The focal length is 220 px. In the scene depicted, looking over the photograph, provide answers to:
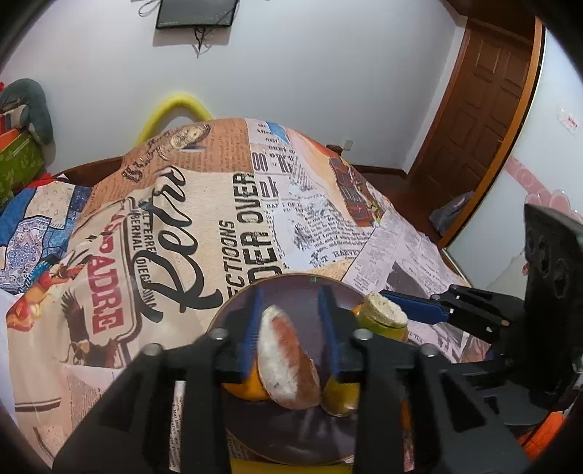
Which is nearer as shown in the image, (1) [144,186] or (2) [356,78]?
(1) [144,186]

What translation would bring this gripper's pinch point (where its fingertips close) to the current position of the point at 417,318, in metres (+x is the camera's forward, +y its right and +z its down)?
(0.007, 0.091, 0.026)

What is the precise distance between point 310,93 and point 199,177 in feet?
4.05

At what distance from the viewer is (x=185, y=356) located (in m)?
0.06

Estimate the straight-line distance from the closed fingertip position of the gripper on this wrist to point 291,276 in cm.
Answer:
10.5

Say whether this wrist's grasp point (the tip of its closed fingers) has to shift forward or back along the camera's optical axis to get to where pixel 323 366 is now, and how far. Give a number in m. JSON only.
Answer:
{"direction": "forward", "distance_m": 0.047}

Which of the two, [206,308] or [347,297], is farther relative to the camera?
[347,297]

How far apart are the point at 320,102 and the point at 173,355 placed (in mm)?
1586

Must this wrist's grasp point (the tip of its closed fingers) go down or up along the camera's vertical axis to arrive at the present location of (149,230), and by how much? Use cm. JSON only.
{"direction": "up", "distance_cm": 4.0}

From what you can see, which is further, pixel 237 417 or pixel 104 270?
pixel 104 270

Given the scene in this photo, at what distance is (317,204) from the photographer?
387mm

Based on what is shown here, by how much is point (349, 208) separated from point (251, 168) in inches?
7.97

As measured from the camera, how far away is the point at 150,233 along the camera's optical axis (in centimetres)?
25.2

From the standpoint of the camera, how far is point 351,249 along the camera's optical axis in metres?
0.31

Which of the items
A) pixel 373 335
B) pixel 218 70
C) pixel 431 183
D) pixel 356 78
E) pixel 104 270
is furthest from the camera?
pixel 431 183

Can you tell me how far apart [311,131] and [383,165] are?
947 mm

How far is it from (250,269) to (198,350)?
0.20m

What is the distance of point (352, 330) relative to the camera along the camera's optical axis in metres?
0.08

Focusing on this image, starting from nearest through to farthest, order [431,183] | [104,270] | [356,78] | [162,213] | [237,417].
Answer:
[237,417]
[104,270]
[162,213]
[356,78]
[431,183]

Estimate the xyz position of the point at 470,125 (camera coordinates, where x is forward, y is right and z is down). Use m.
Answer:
(1.301, 1.539, -0.950)

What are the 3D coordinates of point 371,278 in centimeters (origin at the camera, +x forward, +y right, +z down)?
(27.4, 10.2, 5.6)

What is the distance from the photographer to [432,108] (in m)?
1.60

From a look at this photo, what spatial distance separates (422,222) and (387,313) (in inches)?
70.89

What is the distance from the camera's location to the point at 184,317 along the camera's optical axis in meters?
0.19

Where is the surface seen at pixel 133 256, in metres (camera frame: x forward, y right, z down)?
(0.219, -0.189, 0.025)

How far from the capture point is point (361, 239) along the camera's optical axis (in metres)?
0.34

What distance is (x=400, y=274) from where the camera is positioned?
0.992 feet
